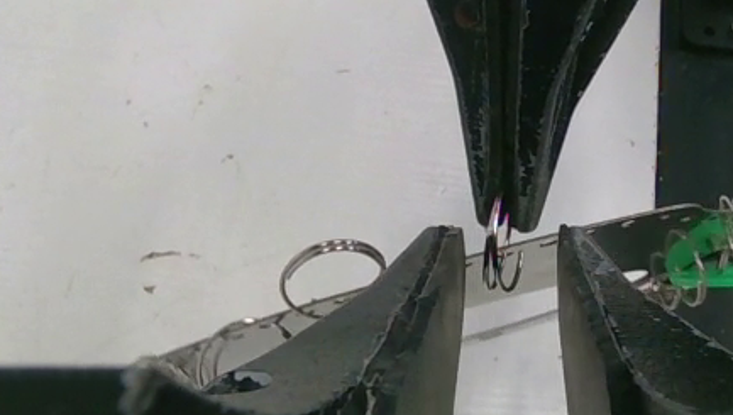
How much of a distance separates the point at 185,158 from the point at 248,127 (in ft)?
0.11

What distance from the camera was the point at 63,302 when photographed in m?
0.36

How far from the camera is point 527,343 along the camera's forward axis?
13.11 inches

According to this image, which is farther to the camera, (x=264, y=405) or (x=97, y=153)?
(x=97, y=153)

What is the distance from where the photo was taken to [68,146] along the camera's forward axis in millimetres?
394

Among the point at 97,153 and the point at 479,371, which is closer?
the point at 479,371

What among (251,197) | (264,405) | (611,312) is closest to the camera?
(264,405)

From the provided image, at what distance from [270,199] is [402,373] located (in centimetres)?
29.4

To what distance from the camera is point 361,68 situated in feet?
1.29

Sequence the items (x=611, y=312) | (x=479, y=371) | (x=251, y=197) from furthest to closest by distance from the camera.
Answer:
1. (x=251, y=197)
2. (x=479, y=371)
3. (x=611, y=312)

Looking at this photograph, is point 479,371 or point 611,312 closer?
point 611,312

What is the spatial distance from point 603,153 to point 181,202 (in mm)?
208

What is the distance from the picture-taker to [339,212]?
0.36 meters

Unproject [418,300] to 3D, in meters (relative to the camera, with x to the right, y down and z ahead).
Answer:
(0.008, 0.013, 0.103)

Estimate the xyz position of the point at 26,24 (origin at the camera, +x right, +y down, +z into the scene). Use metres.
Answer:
(-0.176, -0.097, 0.423)

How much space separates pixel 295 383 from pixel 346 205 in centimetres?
29.1

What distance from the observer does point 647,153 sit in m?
0.36

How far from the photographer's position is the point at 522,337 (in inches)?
13.15

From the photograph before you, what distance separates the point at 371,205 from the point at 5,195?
0.566 ft

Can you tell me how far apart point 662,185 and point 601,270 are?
0.870 ft

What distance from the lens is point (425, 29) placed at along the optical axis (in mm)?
397

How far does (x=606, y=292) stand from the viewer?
10.1 centimetres

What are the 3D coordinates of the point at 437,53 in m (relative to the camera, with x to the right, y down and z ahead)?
(0.039, -0.082, 0.391)
